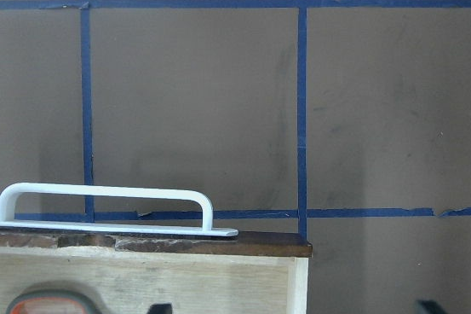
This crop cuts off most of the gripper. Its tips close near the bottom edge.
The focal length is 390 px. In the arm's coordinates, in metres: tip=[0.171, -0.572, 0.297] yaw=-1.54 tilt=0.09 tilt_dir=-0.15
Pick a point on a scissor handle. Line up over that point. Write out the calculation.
Scissor handle: at (42, 310)
Going straight down, the gripper lands at: (275, 246)
Gap right in the image ~ -0.196 m
Gap up in the image ~ -0.062 m
Image right, in the arm's axes = (cos(yaw), sin(yaw)) = (cos(-1.54), sin(-1.54)) = (0.031, -1.000)
Image up, in the arm's axes = (-sin(yaw), cos(yaw)) = (1.000, 0.031)
Move = gap right * image right + gap up * image up = -0.196 * (0.031, -1.000) + (-0.062) * (1.000, 0.031) = (-0.068, 0.194) m
Goal = tip + move = (0.171, -0.572) + (-0.068, 0.194) = (0.103, -0.378) m
Distance to move = sqrt((-0.068)**2 + 0.194**2) = 0.206 m
Lined up before the move (within 0.02 m)? 0.206 >= 0.02, so no
